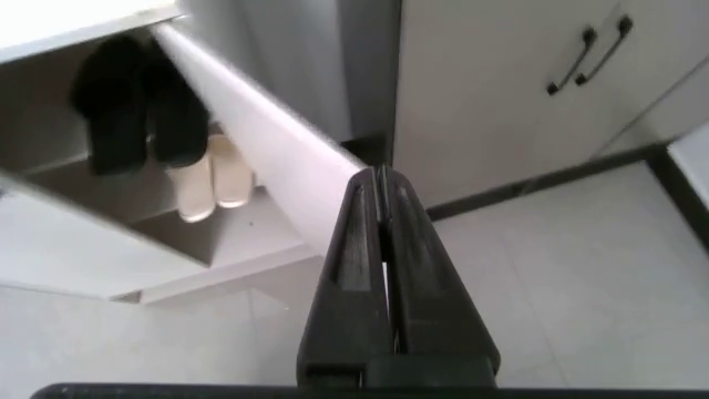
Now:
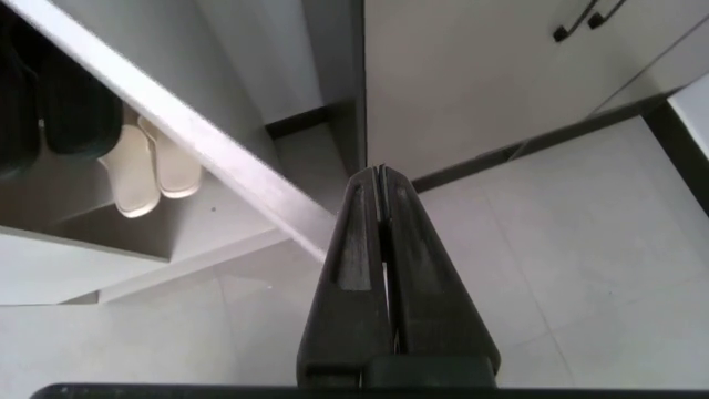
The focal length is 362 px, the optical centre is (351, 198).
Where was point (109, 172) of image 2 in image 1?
[175, 183]
